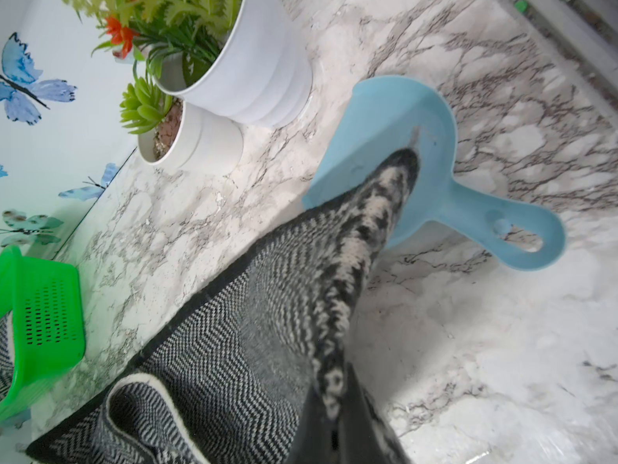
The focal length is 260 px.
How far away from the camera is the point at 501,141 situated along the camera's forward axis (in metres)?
0.191

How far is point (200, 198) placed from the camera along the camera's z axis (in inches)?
15.31

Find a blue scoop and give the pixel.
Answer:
(437, 168)

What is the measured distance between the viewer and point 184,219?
0.406 m

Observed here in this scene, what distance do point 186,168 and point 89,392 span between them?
0.479 m

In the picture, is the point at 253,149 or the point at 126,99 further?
the point at 253,149

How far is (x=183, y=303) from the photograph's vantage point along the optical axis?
0.384 metres

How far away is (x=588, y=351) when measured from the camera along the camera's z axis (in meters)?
0.156

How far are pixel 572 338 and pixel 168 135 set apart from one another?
38.7 centimetres

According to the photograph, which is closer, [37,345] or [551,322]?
[551,322]

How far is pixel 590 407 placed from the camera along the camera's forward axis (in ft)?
0.502

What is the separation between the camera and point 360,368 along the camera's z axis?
237 mm

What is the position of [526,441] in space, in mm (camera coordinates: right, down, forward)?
(148, 133, 169)

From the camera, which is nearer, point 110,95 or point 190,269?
point 190,269

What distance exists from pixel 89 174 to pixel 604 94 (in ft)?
2.519

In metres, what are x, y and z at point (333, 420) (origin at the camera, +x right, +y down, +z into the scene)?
(0.007, 0.046, 0.069)

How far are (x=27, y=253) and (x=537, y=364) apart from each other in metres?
0.998

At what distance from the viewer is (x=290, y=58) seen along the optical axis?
0.245 m
